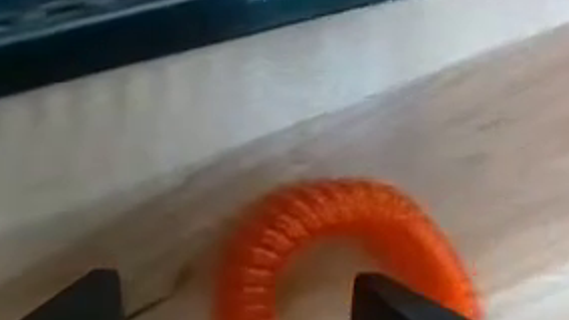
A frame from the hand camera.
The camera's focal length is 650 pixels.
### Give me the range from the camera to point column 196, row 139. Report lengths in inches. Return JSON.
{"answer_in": 4.4}

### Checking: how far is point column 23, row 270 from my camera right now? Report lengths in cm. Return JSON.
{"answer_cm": 10.3}

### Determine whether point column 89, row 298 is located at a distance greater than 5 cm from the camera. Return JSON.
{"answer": true}

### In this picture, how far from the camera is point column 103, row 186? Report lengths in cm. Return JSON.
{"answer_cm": 10.7}

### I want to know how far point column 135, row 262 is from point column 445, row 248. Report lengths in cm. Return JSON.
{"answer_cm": 5.7}

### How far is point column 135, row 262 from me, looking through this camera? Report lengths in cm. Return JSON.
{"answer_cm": 11.0}

